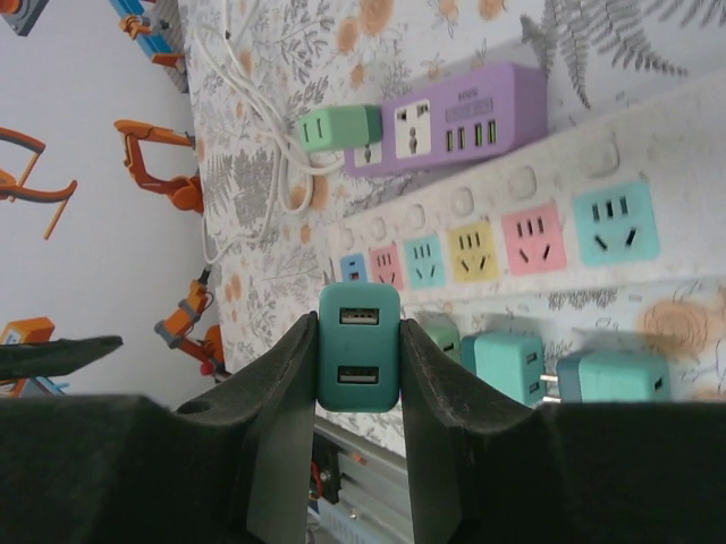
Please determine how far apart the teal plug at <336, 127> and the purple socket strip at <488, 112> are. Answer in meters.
Around 0.100 m.

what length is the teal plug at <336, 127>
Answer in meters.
Estimated 0.059 m.

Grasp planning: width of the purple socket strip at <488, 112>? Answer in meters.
Somewhere near 0.051 m.

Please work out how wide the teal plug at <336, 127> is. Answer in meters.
About 0.028 m.

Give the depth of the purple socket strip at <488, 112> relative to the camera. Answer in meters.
Somewhere near 0.246 m.

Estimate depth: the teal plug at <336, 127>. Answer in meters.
The teal plug at <336, 127> sits about 0.294 m away.

